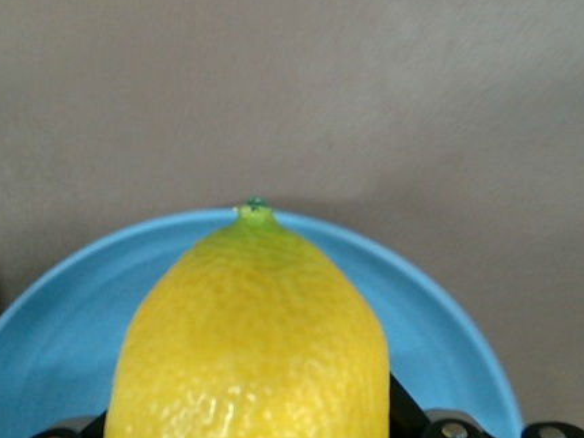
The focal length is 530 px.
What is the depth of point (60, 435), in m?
0.108
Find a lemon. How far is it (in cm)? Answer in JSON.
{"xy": [251, 388], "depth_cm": 8.9}
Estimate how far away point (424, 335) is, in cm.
18.0
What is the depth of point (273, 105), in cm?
19.1
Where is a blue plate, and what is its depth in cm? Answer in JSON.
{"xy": [40, 372], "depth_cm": 17.8}
